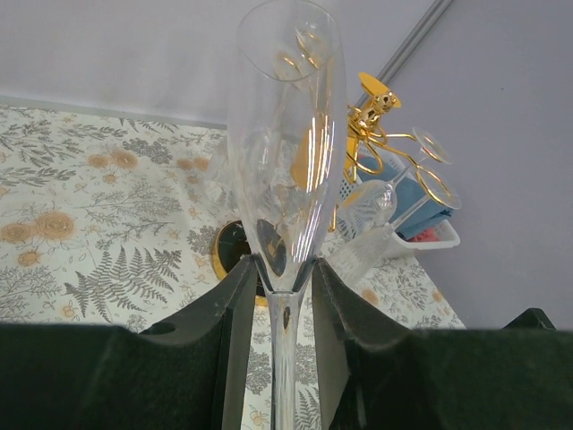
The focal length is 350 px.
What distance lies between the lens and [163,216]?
0.54m

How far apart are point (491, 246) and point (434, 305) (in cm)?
19.2

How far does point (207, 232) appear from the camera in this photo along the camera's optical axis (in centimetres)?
56.8

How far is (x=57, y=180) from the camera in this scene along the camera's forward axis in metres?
0.49

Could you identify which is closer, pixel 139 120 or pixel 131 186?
pixel 131 186

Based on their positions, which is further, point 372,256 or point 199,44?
point 199,44

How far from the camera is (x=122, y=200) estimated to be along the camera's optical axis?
522 mm

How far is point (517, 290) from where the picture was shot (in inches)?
30.09

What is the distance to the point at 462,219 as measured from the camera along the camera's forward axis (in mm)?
841

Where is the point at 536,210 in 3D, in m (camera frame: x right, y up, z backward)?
(0.523, 0.020, -0.726)

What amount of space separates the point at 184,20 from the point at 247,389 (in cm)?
58.3

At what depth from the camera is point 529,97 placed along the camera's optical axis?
719mm

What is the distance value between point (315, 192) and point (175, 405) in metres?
0.10

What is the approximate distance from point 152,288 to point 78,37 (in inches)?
15.86

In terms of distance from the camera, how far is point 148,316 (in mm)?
431

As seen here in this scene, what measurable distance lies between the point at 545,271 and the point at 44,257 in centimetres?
89.1

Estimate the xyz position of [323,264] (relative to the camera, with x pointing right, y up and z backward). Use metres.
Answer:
(0.013, -0.017, -0.131)

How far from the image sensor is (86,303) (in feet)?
1.33

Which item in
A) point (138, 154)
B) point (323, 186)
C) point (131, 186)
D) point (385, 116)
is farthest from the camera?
point (385, 116)

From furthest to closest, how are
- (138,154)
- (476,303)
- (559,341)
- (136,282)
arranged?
(476,303)
(138,154)
(136,282)
(559,341)

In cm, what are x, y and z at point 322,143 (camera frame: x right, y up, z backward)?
(1.5, 3.2, -14.9)

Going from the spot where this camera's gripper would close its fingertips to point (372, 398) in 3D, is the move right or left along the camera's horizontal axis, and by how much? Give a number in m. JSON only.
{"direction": "right", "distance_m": 0.016}

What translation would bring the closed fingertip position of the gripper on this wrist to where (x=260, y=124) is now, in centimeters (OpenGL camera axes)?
(-0.9, 5.9, -0.1)

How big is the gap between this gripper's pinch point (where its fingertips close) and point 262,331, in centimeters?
38.5

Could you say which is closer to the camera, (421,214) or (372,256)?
(372,256)

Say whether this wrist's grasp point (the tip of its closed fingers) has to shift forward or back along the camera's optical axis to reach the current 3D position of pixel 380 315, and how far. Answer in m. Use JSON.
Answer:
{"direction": "back", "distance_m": 0.064}

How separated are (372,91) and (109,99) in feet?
1.57
